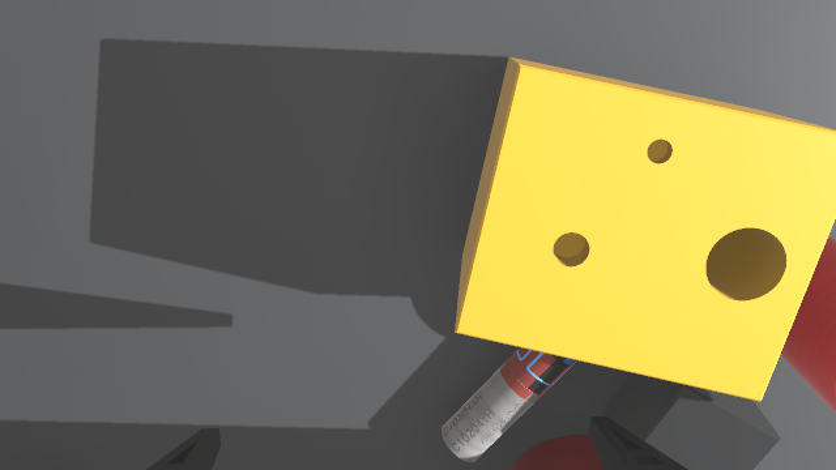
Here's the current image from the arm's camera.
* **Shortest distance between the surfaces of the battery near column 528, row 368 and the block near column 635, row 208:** 1.1 centimeters
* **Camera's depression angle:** 73 degrees
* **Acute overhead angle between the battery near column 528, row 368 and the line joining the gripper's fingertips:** 50 degrees
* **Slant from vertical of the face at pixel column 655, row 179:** 90 degrees
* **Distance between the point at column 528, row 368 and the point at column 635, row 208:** 7.3 centimeters
